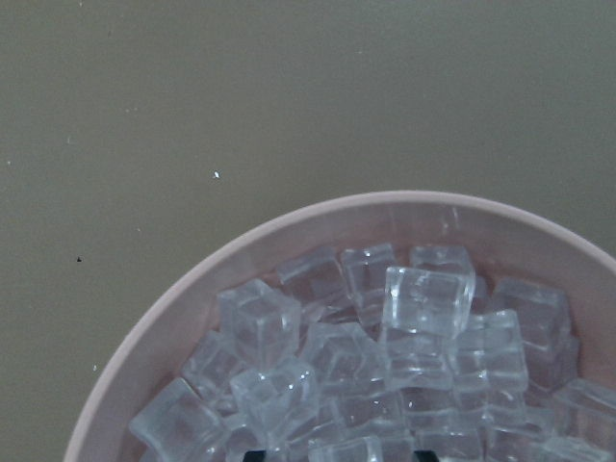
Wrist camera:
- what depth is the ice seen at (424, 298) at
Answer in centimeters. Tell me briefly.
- Somewhere near 15.2cm.
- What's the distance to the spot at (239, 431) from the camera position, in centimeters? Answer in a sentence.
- I'd say 15.1cm.
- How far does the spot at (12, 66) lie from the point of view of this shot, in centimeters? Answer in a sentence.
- It's about 23.9cm away.
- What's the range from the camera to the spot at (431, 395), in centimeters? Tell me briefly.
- Roughly 16.2cm from the viewpoint.
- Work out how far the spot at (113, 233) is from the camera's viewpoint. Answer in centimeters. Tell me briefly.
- 22.7cm from the camera.
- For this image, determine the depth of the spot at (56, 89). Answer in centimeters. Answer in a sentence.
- It's roughly 23.7cm from the lens.
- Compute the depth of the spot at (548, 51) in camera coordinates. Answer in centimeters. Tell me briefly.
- 24.7cm from the camera.
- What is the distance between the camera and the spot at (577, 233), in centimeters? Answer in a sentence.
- It's roughly 23.2cm from the lens.
